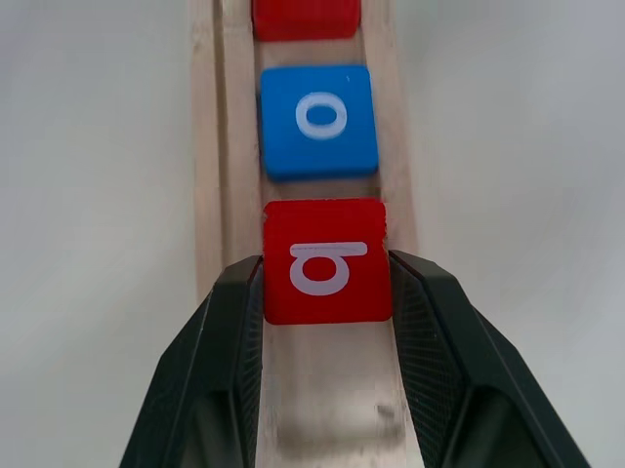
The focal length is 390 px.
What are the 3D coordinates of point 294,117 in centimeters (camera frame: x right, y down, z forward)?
(-0.4, -3.4, 11.1)

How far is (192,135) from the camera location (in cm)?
11.8

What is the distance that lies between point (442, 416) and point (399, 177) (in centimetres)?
7.2

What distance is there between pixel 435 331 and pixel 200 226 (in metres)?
0.075

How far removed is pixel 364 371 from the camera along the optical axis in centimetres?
10.7

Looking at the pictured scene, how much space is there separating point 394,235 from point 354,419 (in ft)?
0.174

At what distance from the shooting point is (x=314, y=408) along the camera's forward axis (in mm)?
106

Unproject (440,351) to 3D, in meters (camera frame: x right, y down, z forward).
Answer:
(0.022, 0.019, 0.064)

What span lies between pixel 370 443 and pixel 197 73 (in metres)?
0.120

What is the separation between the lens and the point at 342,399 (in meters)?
0.106

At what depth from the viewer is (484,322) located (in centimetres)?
6.7

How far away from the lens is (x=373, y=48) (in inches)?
4.86

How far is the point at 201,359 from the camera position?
0.062 m

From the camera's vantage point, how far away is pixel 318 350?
107mm

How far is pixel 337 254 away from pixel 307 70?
0.186 feet

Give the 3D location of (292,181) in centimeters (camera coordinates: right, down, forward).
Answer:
(-0.4, -1.6, 11.5)

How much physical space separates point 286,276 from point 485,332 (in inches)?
1.84

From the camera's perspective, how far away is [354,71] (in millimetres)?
114
